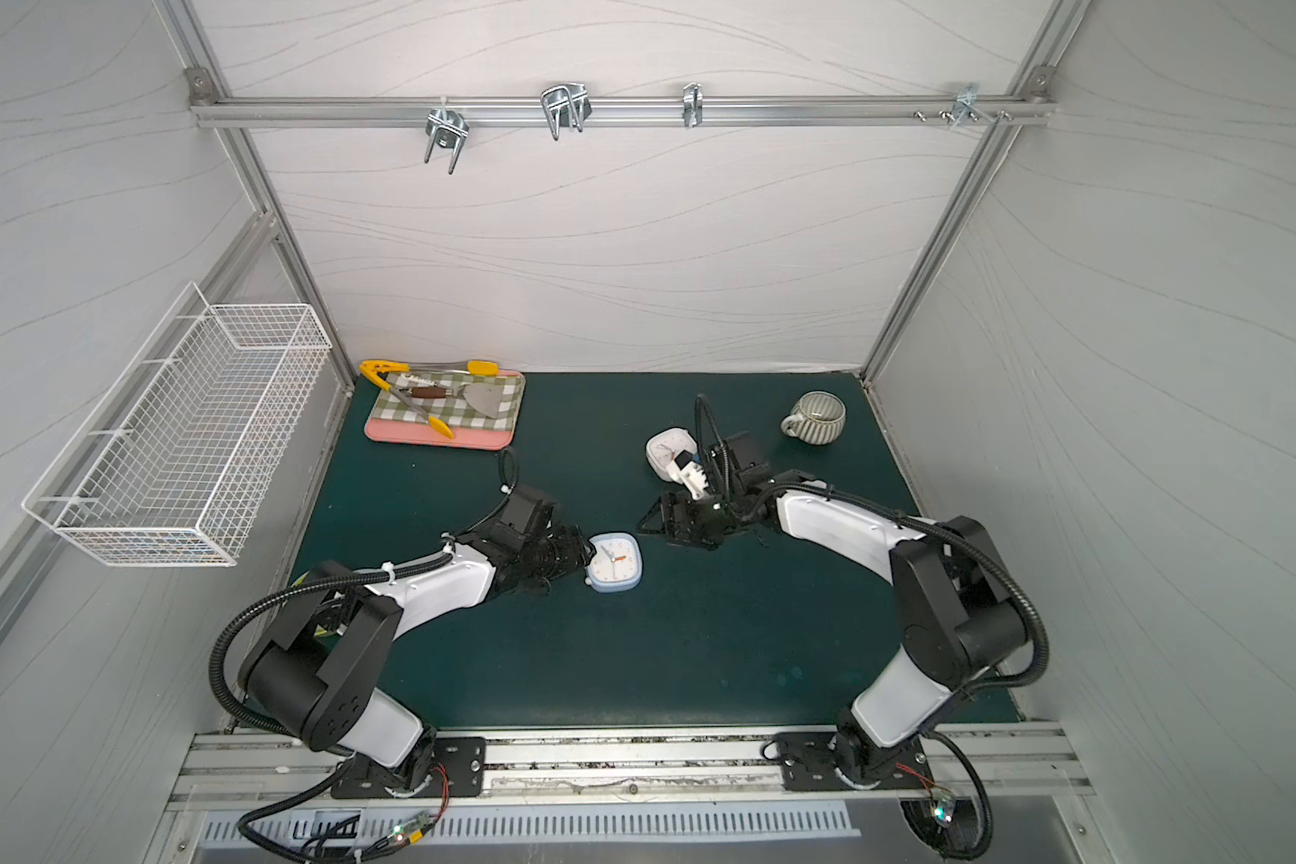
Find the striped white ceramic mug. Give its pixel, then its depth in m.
(819, 415), 1.149 m
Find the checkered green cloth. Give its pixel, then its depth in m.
(511, 413), 1.148 m
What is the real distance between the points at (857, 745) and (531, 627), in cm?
47.2
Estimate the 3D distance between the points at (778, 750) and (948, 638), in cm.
40.3
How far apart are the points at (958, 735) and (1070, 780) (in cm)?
13.4
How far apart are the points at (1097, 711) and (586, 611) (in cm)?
70.5
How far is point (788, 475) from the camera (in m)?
0.715
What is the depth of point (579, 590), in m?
0.908
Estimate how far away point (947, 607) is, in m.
0.476
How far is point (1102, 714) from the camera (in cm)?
72.7
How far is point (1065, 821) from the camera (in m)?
0.718
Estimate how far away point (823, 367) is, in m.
1.280
